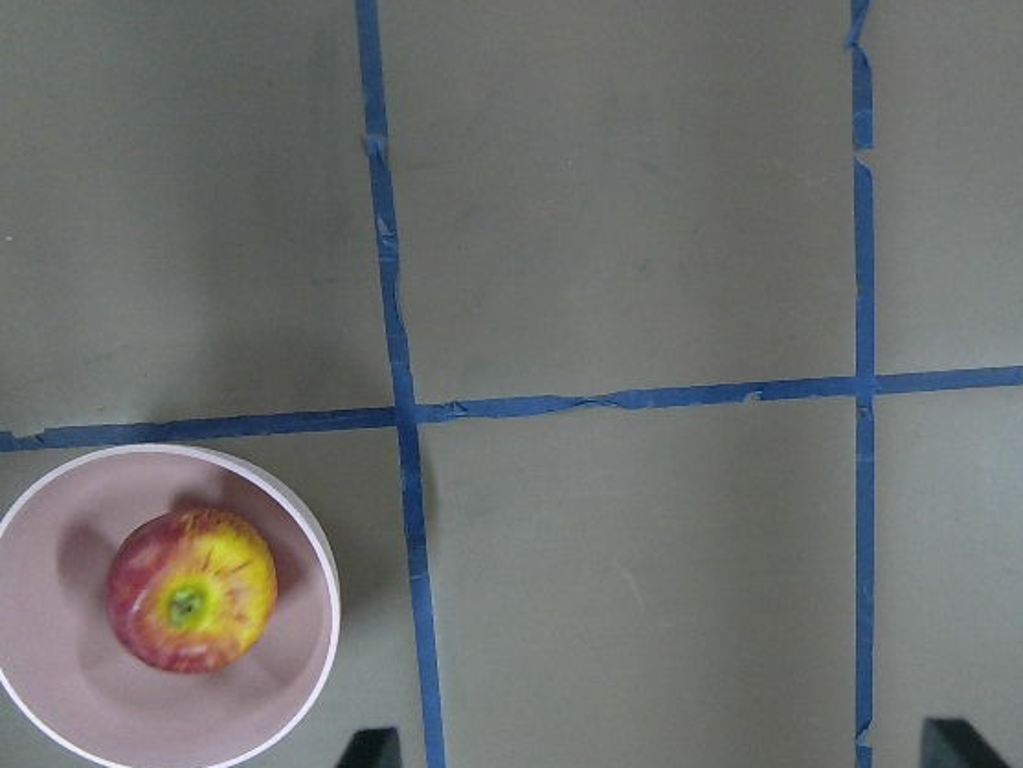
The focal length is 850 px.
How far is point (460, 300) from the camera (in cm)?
41.5
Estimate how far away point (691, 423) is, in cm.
43.5
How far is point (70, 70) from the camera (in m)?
0.383
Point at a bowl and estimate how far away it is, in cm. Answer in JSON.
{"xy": [136, 719], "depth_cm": 39.5}
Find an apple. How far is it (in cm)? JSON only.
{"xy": [193, 577], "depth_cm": 37.8}
